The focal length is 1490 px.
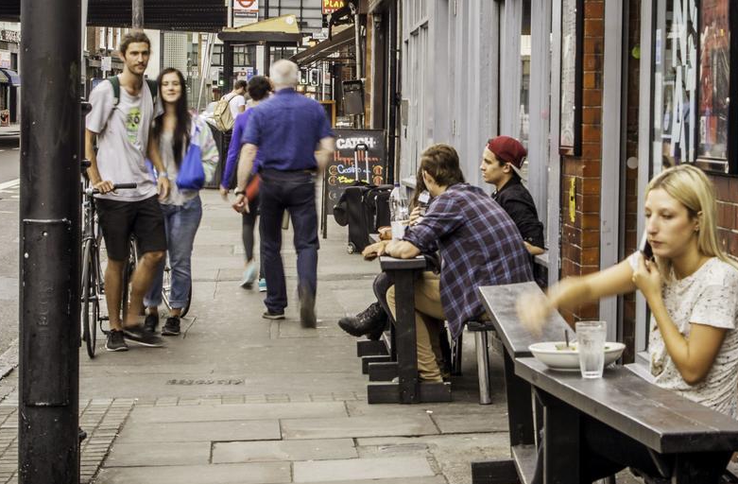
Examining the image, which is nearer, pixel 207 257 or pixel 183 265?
pixel 183 265

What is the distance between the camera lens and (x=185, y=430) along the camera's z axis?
24.3 feet

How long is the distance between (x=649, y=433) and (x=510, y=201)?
17.9 feet

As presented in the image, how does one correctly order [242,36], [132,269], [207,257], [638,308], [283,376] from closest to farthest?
[638,308] → [283,376] → [132,269] → [207,257] → [242,36]

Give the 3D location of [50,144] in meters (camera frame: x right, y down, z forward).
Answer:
(-1.20, -0.37, 5.69)

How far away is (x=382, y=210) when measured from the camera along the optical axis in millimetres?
15194

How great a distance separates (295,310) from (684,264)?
788cm

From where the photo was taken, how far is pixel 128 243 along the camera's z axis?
9.79m

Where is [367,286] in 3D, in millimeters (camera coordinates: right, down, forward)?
(-16, 409, 13643)

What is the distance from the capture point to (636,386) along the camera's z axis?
374 centimetres

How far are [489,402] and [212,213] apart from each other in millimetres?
15829

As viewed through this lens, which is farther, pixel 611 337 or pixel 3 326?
pixel 3 326

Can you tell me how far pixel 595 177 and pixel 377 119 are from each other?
17.9m

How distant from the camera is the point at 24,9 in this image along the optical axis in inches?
222

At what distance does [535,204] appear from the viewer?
368 inches

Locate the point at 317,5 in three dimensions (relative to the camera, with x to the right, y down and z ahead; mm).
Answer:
(-1142, -5208, 32844)

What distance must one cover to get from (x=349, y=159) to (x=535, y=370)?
47.0 ft

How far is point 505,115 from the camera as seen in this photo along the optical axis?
37.8 ft

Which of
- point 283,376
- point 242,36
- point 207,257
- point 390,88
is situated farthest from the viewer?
point 242,36

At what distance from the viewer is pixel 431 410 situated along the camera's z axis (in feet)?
25.9

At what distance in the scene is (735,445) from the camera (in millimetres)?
3106

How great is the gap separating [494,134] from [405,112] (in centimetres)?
854
